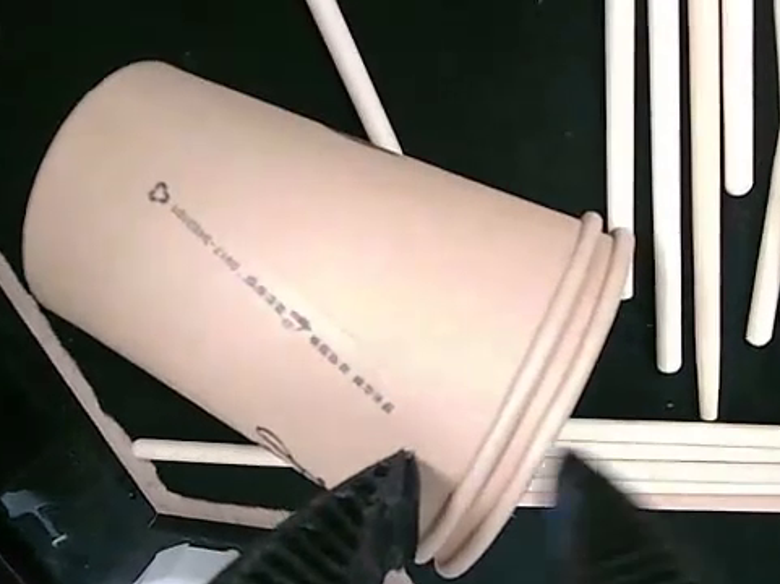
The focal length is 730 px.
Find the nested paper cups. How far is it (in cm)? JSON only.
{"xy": [307, 292], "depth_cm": 13.2}
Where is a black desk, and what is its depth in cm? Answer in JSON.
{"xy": [484, 67], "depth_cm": 15.2}
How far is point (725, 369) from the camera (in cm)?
18.1
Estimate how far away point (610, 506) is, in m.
0.114
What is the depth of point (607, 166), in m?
0.159
